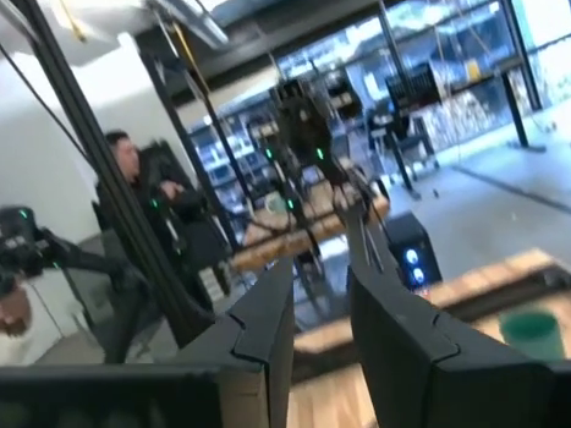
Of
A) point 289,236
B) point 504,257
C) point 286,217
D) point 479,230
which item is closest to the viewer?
point 289,236

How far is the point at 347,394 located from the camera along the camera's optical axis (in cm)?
74.4

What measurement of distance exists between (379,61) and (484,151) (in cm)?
163.2

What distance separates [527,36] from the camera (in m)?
4.058

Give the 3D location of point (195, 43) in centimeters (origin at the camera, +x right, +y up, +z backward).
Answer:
(-104.6, 197.9, -459.7)

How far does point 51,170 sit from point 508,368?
4658 mm

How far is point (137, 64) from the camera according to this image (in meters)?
4.353

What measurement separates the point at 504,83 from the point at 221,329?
502.8cm

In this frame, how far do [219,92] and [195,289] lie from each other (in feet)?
10.777

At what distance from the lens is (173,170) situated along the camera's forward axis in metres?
2.239

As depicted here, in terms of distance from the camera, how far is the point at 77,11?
11.583 feet

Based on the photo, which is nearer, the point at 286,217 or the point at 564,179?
the point at 286,217

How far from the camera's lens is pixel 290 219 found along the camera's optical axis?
79.31 inches

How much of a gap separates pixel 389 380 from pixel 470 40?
195.41 inches

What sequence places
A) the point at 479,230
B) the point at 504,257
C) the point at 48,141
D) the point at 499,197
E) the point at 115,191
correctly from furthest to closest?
the point at 48,141
the point at 499,197
the point at 479,230
the point at 504,257
the point at 115,191

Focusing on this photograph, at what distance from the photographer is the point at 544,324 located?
572mm

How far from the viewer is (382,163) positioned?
15.191 ft

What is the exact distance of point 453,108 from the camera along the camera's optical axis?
437.5cm

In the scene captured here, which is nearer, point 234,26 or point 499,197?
point 499,197

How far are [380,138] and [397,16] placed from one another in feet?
4.344

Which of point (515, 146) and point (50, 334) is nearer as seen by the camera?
point (50, 334)

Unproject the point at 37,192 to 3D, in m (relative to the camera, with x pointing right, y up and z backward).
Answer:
(-2.531, 0.219, -4.075)

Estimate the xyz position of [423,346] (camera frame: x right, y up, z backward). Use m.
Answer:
(0.022, -0.022, -0.064)
